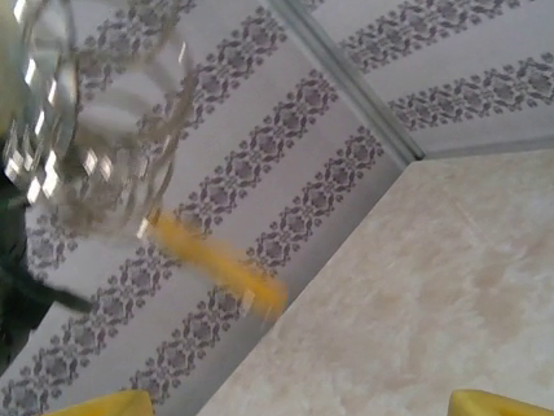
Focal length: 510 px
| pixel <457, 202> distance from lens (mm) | 690 |
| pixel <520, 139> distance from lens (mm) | 710 |
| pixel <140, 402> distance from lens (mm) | 88 |
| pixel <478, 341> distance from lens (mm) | 475 |
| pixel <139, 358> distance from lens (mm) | 805 |
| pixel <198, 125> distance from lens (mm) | 831 |
